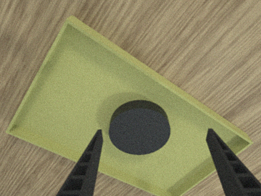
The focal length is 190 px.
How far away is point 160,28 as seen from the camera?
5.59 inches

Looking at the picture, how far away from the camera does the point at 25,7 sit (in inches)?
5.36

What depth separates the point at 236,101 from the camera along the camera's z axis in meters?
0.178

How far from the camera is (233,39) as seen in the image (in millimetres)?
145

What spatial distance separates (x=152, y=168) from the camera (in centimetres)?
22.7

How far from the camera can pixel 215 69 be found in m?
0.160

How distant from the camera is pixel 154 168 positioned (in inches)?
8.95

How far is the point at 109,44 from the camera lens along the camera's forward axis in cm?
14.2

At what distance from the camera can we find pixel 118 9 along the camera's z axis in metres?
0.135
